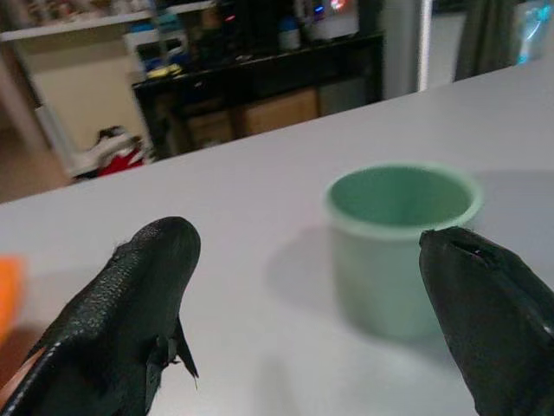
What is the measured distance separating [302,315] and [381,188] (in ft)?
0.345

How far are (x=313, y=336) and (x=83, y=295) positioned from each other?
19.2 centimetres

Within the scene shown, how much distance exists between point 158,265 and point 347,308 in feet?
0.599

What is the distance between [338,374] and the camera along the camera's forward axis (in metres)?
0.208

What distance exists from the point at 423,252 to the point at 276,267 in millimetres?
203

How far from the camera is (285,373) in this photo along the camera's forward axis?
214 millimetres

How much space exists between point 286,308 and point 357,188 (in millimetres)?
100

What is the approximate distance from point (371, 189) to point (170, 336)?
0.197 metres

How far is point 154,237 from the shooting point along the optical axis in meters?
0.080

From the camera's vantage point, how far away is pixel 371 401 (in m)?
0.191

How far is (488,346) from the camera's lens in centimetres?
7.3

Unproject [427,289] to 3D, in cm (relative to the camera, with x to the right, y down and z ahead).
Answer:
(4.2, 2.3, 10.0)

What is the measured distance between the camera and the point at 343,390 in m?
0.199

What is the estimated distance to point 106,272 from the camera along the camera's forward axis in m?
0.068

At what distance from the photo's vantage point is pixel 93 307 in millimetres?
61

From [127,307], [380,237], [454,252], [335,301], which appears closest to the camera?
[127,307]

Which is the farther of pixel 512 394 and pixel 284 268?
pixel 284 268

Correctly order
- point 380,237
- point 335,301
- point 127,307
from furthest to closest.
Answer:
point 335,301, point 380,237, point 127,307

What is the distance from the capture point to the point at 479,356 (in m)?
0.075

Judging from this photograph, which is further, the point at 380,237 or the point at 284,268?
the point at 284,268

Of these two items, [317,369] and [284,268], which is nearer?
[317,369]

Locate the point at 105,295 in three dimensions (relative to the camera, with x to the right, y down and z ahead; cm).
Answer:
(-3.1, 1.5, 6.3)

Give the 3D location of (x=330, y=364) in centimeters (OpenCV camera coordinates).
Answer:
(3.1, 9.4, 21.4)
